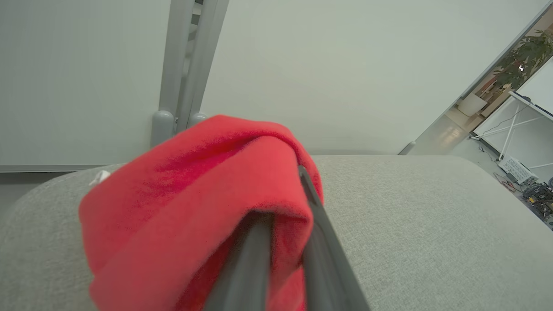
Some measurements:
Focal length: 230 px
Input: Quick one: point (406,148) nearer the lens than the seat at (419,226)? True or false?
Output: false
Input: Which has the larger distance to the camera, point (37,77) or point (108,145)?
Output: point (108,145)
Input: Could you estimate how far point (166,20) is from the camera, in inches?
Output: 13.4
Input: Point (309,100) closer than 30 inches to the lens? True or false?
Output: true
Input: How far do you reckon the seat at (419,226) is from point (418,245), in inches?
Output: 1.5
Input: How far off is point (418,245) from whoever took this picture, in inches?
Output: 10.2
